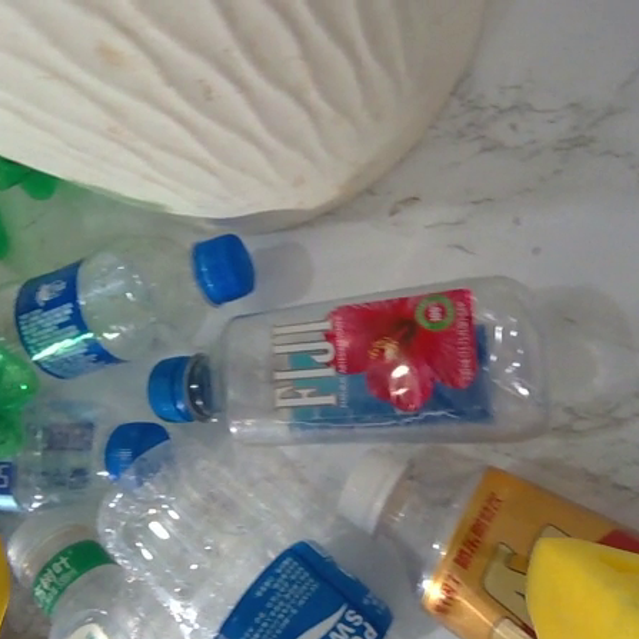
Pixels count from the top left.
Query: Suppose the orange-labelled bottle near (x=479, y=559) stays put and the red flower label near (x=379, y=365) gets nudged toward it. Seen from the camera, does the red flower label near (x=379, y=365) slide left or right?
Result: right
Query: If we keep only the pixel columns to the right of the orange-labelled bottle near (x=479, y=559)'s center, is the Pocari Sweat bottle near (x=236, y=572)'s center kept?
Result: no
